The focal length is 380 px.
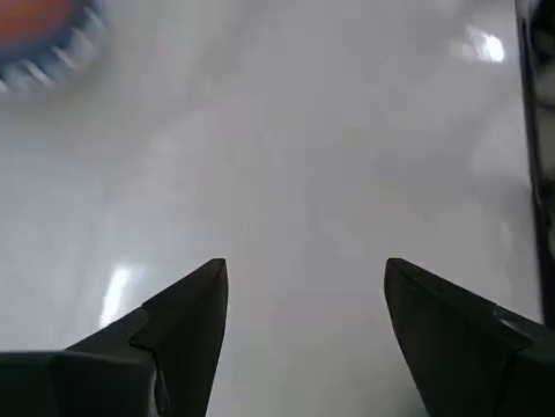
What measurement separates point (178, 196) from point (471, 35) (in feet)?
1.649

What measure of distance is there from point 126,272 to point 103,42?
0.272 m

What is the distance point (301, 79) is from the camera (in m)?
0.471

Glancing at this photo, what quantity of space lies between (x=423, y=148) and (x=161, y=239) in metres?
0.335

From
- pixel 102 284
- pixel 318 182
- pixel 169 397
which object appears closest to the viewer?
pixel 169 397

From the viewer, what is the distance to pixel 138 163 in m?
0.387

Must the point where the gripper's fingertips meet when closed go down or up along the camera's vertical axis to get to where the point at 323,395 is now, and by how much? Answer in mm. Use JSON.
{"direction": "down", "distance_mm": 156}

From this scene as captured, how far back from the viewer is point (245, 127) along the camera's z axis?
0.430 meters

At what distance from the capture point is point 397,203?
0.437 meters

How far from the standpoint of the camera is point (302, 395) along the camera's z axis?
34.6 centimetres

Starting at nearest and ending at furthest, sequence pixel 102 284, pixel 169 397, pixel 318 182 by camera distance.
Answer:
pixel 169 397
pixel 102 284
pixel 318 182

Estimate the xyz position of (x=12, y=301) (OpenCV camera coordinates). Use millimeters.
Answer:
(-232, 81, 320)

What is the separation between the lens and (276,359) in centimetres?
35.1

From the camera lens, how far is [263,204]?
40.2 cm

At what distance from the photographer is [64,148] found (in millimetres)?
376

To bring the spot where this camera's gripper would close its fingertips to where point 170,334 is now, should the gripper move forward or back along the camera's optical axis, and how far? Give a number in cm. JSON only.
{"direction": "back", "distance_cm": 4.6}

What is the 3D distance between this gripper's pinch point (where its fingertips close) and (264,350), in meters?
0.268

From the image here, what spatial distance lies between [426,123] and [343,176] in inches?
5.83

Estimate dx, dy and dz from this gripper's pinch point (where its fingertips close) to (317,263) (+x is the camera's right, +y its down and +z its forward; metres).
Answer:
(0.033, 0.037, 0.282)

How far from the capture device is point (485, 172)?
48.3 centimetres

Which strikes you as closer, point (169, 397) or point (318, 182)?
point (169, 397)

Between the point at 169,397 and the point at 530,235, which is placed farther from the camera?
the point at 530,235

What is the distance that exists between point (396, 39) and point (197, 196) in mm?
366

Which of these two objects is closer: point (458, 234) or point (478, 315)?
point (478, 315)

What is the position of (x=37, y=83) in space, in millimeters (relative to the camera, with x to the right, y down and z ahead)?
(-229, -118, 350)

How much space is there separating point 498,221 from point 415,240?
0.123m

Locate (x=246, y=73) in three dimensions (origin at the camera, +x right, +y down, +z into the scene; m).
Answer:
(-0.038, -0.164, 0.457)
